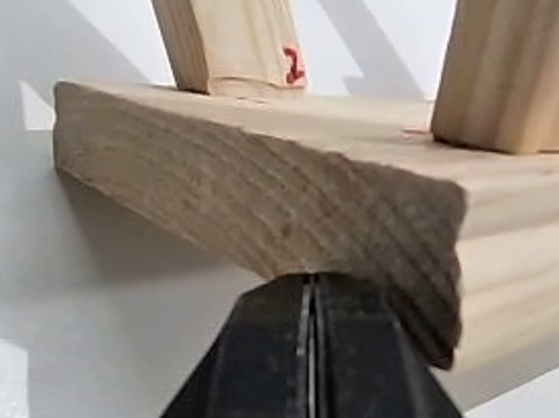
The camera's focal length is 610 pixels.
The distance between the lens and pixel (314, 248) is 3.9 in.
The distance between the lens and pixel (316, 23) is 12.0 in.
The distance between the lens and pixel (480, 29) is 4.1 in.
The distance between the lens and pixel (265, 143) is 4.1 in.
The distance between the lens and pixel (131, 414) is 5.7 in.
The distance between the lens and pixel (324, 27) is 12.1 in.
